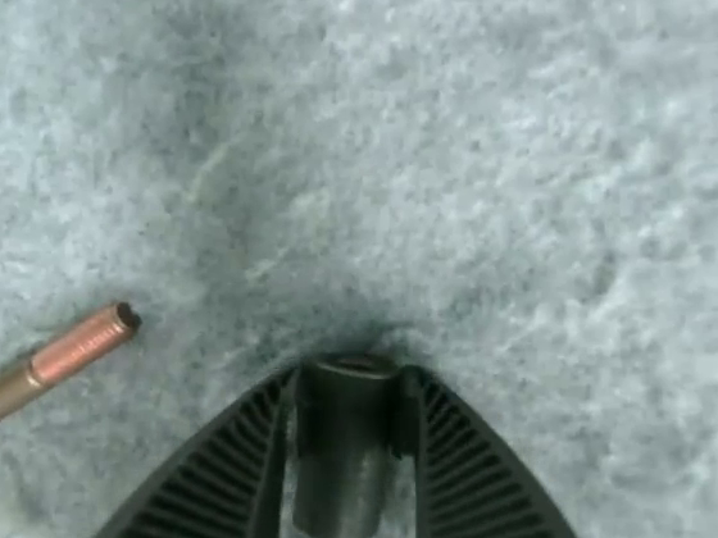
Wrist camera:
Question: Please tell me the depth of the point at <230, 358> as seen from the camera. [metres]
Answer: 0.123 m, roughly.

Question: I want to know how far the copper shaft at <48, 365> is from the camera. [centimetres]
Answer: Its depth is about 13.1 cm.

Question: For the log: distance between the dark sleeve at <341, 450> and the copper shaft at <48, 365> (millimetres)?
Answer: ~71 mm

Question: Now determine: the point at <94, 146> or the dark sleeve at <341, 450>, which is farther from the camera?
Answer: Looks like the point at <94, 146>.

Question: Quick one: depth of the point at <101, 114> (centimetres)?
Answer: About 13.0 cm from the camera.

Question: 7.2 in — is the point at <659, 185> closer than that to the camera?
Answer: yes

